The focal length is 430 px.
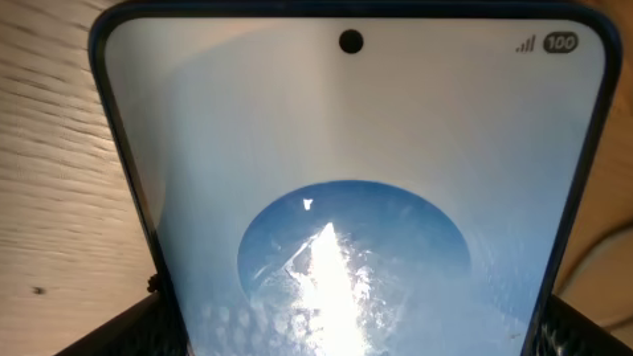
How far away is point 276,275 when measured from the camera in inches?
3.23

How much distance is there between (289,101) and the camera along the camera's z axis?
0.064 metres

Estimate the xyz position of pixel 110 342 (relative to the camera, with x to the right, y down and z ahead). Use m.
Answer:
(-0.033, 0.026, 0.073)

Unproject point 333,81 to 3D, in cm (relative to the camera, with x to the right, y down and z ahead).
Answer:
(0.2, -1.4, 6.2)

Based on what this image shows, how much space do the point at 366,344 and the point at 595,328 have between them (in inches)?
1.70

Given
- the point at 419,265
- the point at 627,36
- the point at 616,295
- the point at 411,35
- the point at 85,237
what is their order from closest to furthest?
the point at 411,35 → the point at 419,265 → the point at 627,36 → the point at 85,237 → the point at 616,295

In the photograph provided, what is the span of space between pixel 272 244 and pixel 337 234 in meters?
0.012

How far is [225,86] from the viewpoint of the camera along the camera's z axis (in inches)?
2.53

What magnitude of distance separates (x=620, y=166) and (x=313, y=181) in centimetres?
15.2

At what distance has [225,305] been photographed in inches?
3.44

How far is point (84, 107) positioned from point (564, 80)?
0.094m

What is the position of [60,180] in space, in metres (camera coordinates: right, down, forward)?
(-0.063, 0.001, 0.112)

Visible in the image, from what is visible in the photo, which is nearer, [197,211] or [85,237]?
[197,211]

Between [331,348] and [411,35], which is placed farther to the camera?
[331,348]

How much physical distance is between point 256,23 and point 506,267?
0.059 metres

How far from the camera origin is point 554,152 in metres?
0.064

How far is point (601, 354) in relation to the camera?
64 millimetres

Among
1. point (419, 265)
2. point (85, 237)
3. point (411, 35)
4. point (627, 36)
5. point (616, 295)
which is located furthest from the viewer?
point (616, 295)

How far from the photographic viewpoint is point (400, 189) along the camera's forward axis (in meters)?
0.070

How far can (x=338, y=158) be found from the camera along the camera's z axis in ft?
0.224

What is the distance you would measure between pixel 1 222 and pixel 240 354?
2.93 inches

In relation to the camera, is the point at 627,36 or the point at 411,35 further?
the point at 627,36

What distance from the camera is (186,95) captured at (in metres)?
0.066
